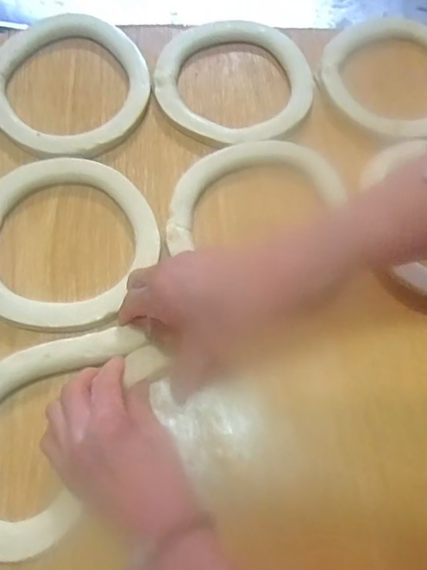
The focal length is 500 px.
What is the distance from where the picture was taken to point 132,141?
1.651 feet

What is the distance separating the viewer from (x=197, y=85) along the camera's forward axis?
543 millimetres

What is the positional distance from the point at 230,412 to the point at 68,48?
42.4cm

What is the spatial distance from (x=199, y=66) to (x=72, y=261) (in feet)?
0.878

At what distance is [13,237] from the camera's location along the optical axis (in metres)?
0.465

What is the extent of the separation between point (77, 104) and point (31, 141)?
70 mm

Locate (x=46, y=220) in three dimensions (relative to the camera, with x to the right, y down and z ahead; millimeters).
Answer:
(-158, -61, 471)

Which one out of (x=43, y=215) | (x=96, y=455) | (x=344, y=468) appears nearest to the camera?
(x=96, y=455)

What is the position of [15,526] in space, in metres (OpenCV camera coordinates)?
(-0.138, 0.167, 0.357)

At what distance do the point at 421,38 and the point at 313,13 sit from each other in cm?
14.1

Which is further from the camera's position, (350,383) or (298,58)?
(298,58)

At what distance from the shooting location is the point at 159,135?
0.511m

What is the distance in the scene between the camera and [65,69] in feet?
1.755

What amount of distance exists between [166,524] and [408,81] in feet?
1.684

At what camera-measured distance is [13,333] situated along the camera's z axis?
42.2 centimetres

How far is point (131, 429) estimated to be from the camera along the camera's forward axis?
1.070 ft

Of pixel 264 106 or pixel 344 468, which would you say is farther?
pixel 264 106

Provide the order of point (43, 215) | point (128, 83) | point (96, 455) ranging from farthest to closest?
point (128, 83), point (43, 215), point (96, 455)

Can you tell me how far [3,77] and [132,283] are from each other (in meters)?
0.288

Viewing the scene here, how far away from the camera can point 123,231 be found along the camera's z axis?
0.468m

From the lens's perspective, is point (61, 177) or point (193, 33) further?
point (193, 33)

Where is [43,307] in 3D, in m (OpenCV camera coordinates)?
(-0.144, 0.018, 0.426)

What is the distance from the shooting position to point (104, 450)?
31.5 centimetres
